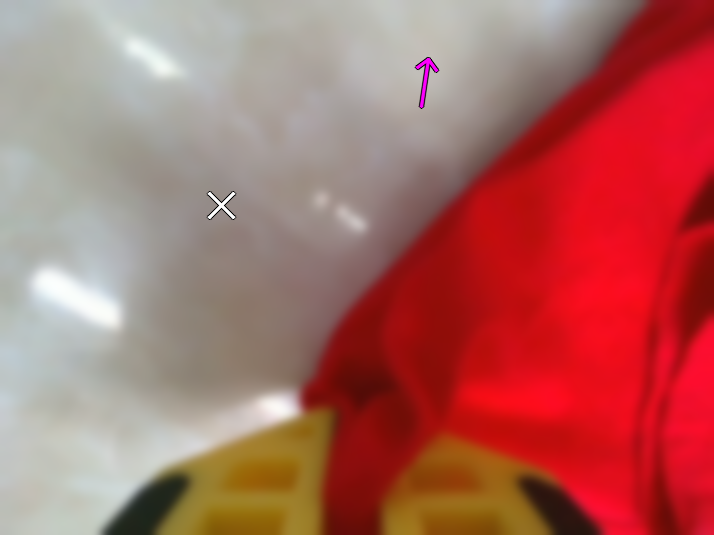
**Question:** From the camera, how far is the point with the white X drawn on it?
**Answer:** 3.5 inches

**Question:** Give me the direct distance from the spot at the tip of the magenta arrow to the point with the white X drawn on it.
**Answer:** 2.0 inches

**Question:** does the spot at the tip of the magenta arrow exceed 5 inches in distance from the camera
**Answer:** no

